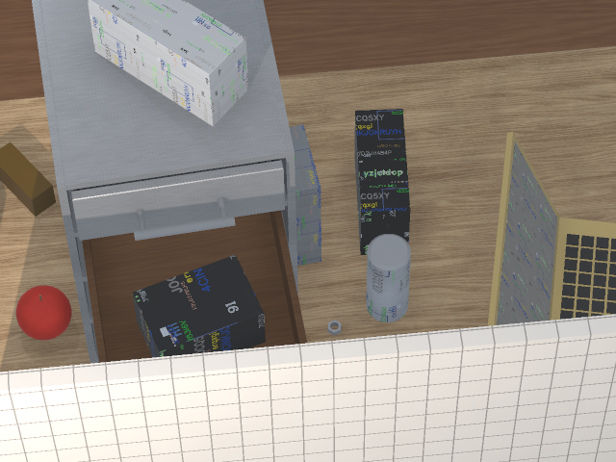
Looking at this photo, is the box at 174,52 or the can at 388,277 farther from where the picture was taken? The can.
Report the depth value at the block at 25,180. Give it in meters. About 2.93m.
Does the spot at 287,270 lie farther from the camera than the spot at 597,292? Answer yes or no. No.
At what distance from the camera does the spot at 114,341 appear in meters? About 2.51m.
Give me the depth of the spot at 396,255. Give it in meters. About 2.75m.
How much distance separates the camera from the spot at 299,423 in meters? About 2.26m.
